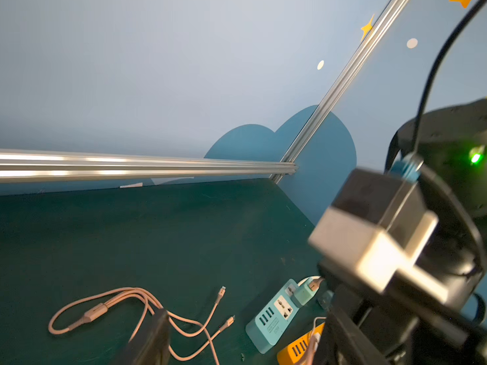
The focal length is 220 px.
(1) how far forward along the tool axis is the blue power strip at <266, 327> relative to the finger tips
No need to be exact.
Solution: 161 millimeters
(2) Relative to the hand, does the blue power strip at <266, 327> fall on the left or right?
Solution: right
(3) To aim at the blue power strip at <266, 327>, must I shift up or down in what my camera sees?
Solution: down
